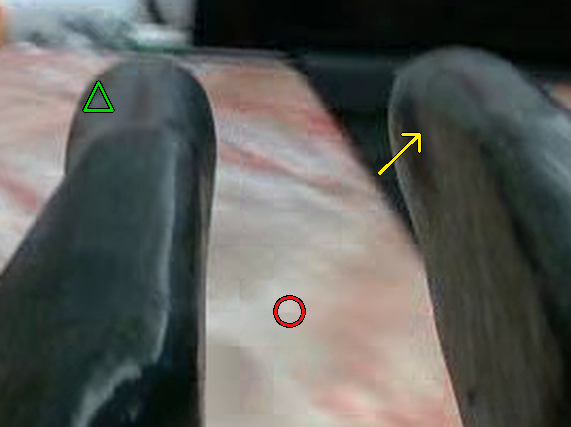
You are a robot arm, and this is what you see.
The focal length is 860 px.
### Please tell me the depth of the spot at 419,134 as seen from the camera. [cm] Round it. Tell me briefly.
About 10 cm from the camera.

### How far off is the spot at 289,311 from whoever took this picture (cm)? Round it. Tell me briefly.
That's 44 cm.

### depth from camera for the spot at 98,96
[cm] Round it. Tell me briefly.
About 9 cm from the camera.

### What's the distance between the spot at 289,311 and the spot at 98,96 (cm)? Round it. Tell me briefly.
It's about 36 cm.

